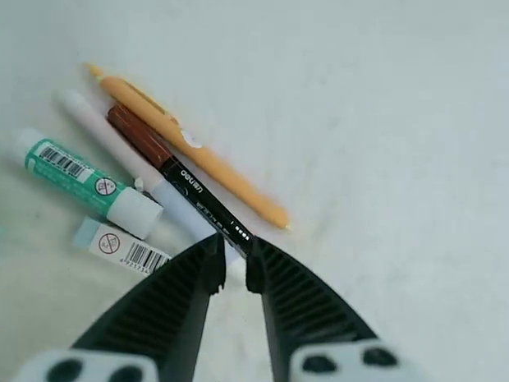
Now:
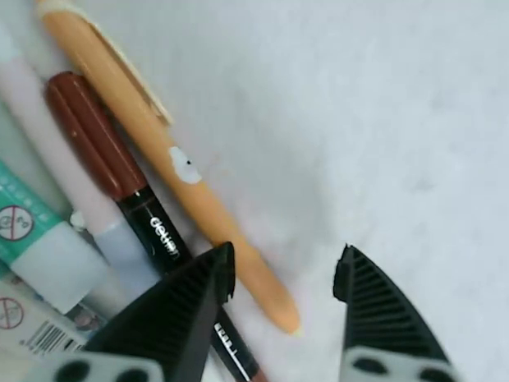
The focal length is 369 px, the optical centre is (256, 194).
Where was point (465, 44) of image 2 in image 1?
[345, 41]
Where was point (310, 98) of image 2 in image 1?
[262, 93]
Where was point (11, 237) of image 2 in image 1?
[106, 193]
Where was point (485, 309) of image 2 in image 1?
[430, 203]
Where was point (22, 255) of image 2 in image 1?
[112, 206]
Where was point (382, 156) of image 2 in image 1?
[318, 116]
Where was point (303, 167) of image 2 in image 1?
[270, 135]
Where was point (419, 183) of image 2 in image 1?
[348, 127]
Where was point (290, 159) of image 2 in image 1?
[260, 132]
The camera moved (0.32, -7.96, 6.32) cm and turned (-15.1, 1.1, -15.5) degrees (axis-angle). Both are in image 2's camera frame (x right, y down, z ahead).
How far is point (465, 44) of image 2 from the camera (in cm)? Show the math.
Same point in image 1: (345, 41)
Lens distortion: small
Without the rotation = (345, 41) rotated by (15.1, -1.1, 15.5) degrees = (408, -52)
Parallax in y = -52 - 44 = -96 px
Pixels from centre = -52 - 194 = -246 px
Depth = (focal length * move down - pixels from centre * move ahead) / parallax = (369 * (-7.96) - (-246) * 6.32) / (-96) = (-2937.24 - (-1554.72)) / (-96) = -1382.52 / (-96) = 14.4 cm
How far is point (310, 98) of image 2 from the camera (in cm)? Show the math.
Same point in image 1: (262, 93)
Lens distortion: small
Without the rotation = (262, 93) rotated by (15.1, -1.1, 15.5) degrees = (299, -16)
Parallax in y = -16 - 98 = -114 px
Pixels from centre = -16 - 194 = -210 px
Depth = (focal length * move down - pixels from centre * move ahead) / parallax = (369 * (-7.96) - (-210) * 6.32) / (-114) = (-2937.24 - (-1327.2)) / (-114) = -1610.04 / (-114) = 14.1 cm
